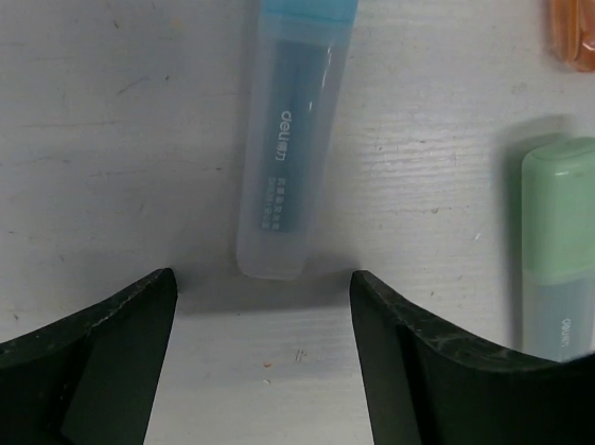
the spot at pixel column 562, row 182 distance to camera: 4.8 inches
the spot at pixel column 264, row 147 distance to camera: 4.6 inches
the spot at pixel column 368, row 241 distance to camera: 5.8 inches
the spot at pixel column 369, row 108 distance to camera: 5.0 inches
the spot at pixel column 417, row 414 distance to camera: 3.0 inches
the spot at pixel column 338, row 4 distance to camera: 3.9 inches
